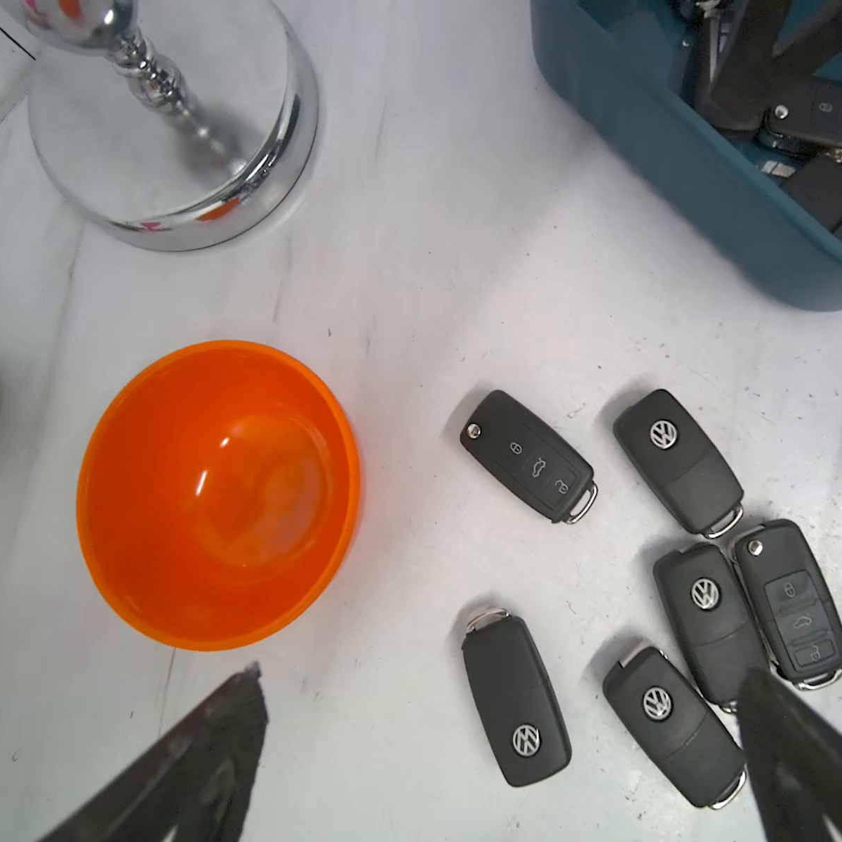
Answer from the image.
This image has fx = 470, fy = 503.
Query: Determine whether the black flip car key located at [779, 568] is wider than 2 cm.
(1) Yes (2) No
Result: (1)
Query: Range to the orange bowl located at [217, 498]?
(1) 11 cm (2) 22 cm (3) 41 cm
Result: (2)
